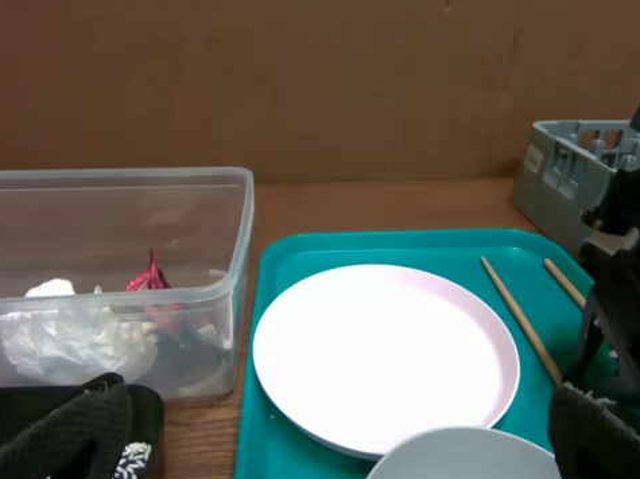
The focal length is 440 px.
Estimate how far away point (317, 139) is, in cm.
57.9
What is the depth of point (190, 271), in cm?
41.3
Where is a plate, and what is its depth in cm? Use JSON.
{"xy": [387, 363], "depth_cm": 31.6}
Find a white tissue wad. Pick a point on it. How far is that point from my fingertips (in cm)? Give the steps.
Where the fingertips would meet: at (337, 398), depth ≈ 9.5 cm
White tissue wad: at (66, 345), depth ≈ 24.4 cm
Forward = object depth − fingertip depth = 24.4 − 9.5 = 14.9 cm
Right of the fingertips ≈ -15.4 cm
Down from the fingertips ≈ 2.3 cm
Total distance = √(forward² + right² + down²) = √(14.9² + (-15.4)² + 2.3²) = 21.6 cm
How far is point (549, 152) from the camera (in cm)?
49.5
